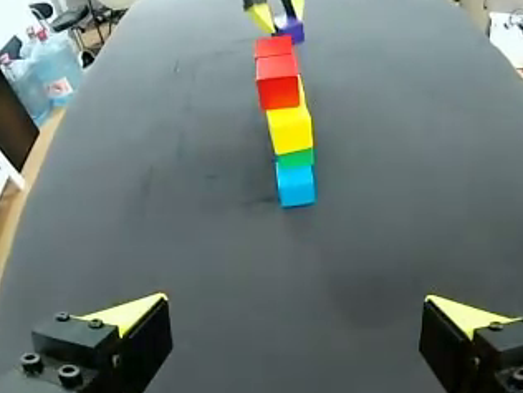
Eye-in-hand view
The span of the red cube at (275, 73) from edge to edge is 30 millimetres.
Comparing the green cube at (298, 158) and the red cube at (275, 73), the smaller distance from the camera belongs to the red cube.
